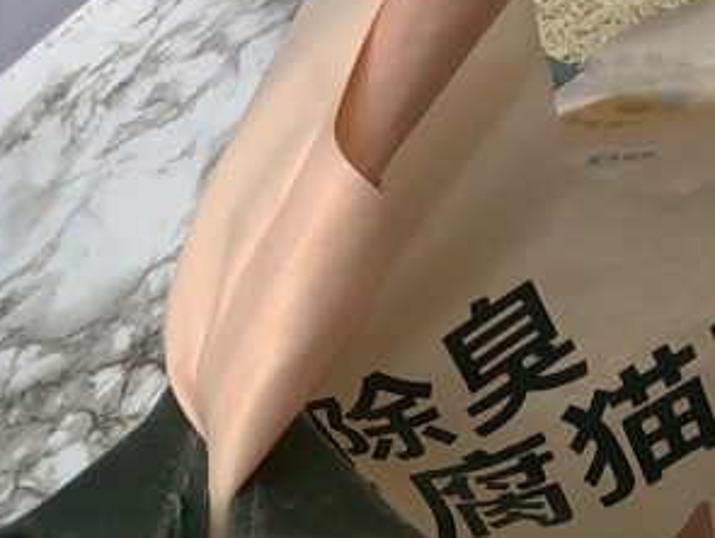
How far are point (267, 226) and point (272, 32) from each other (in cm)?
49.3

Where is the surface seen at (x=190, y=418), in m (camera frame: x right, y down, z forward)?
(-0.019, 0.017, 0.107)

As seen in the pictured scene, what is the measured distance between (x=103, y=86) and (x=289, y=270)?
1.834 ft

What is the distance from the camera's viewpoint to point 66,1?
695 mm

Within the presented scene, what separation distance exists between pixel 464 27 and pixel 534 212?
6.2 cm

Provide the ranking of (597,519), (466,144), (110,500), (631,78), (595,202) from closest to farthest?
(110,500) < (466,144) < (595,202) < (597,519) < (631,78)

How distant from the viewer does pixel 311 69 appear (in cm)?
11.3

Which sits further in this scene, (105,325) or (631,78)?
(105,325)

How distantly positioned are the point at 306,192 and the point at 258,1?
20.95 inches

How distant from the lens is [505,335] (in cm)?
15.8

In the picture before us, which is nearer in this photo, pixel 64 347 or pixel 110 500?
pixel 110 500

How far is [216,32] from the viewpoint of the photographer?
600 millimetres

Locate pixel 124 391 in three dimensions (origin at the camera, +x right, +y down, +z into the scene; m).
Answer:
(-0.114, 0.060, 0.457)

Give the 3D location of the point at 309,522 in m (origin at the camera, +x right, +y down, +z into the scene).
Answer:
(-0.004, 0.022, 0.082)

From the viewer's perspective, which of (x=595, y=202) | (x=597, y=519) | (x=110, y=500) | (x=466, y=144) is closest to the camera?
(x=110, y=500)

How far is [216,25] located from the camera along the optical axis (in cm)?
60.6

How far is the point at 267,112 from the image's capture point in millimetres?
119

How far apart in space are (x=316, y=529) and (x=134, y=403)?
0.387 meters

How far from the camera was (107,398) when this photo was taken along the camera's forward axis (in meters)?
0.459

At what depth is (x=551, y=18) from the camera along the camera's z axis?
0.479 metres

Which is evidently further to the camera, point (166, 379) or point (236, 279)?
point (166, 379)

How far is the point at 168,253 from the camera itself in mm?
500

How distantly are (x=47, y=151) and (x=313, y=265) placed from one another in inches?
21.56
